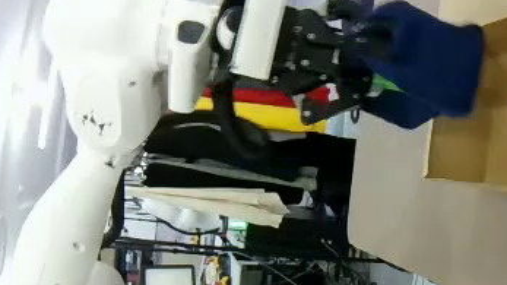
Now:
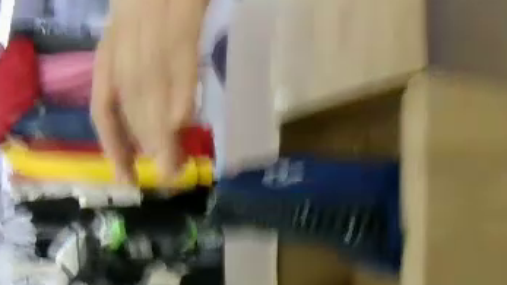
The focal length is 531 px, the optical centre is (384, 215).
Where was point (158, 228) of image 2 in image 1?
[268, 170]
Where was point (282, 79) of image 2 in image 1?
[451, 11]
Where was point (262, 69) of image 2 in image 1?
hidden
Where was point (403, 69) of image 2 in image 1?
out of view
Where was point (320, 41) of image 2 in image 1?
out of view
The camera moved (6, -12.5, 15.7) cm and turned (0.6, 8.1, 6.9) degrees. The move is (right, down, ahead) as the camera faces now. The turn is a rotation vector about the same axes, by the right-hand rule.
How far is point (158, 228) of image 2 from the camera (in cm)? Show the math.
Same point in image 1: (268, 170)
Lens distortion: too large to triangulate
Depth: about 174.0 cm
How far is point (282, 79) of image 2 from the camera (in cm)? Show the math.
Same point in image 1: (451, 11)
Lens distortion: too large to triangulate
Depth: about 48.3 cm
